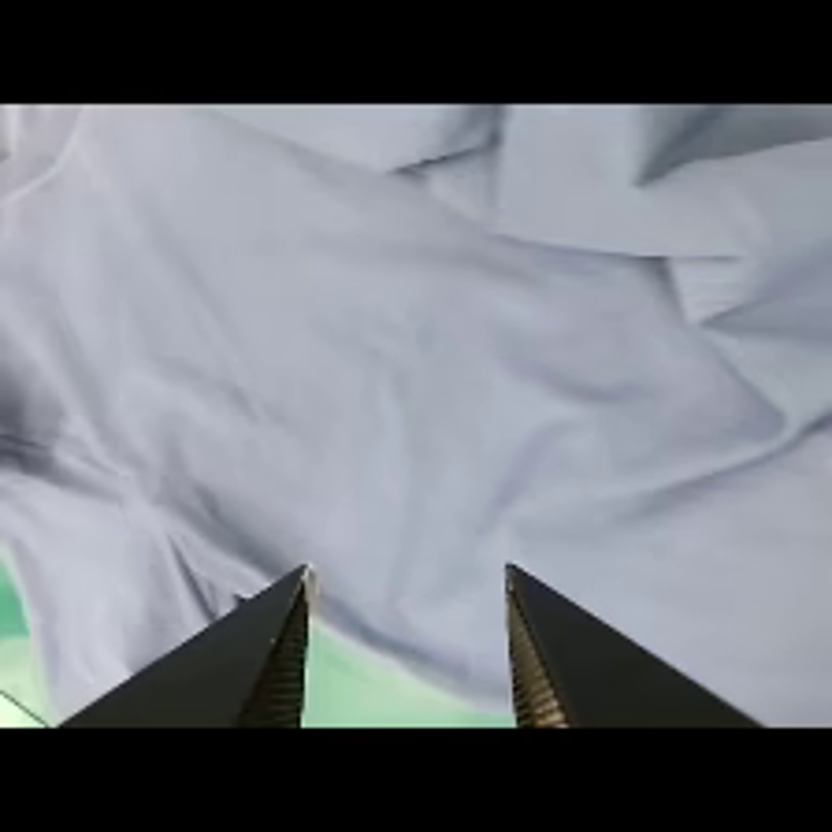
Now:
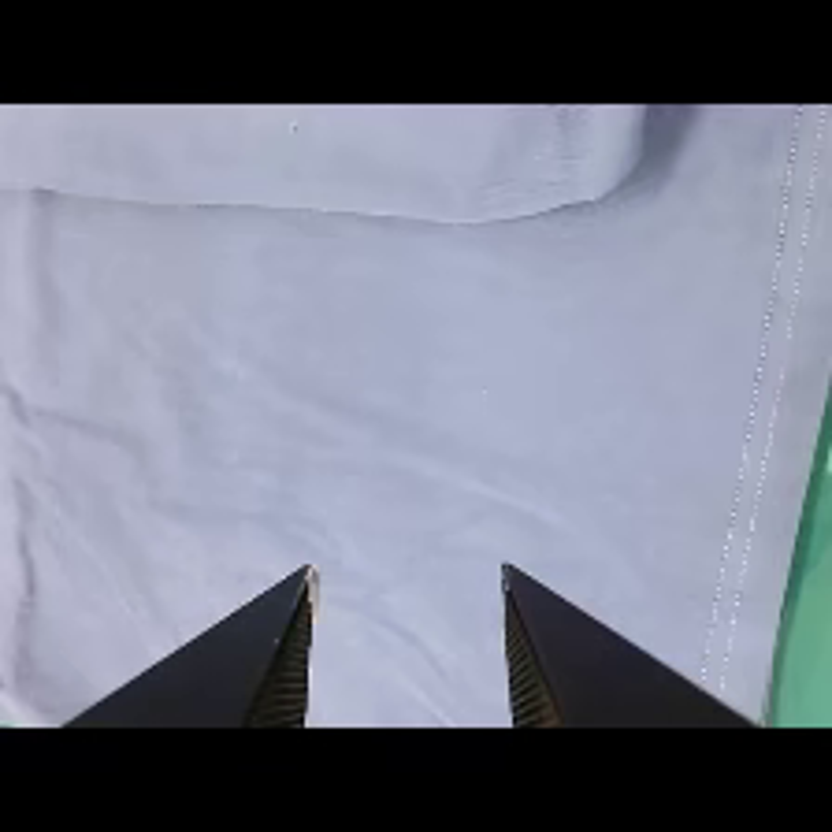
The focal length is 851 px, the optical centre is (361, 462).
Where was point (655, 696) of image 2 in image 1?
on the gripper
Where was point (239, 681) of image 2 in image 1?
on the gripper
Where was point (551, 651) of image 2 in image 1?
on the gripper
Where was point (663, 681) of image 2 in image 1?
on the gripper
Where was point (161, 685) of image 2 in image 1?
on the gripper
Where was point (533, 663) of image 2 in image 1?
on the gripper
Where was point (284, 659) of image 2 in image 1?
on the gripper
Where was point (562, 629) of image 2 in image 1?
on the gripper
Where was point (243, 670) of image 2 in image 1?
on the gripper
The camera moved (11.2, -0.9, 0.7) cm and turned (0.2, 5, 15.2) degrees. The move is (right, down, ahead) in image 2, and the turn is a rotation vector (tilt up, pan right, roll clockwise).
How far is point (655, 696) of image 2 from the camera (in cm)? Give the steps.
Same point in image 1: it moves with the camera, so can't triangulate
Estimated depth ≈ 10.9 cm
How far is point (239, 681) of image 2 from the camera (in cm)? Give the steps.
Same point in image 1: it moves with the camera, so can't triangulate
Estimated depth ≈ 11.8 cm
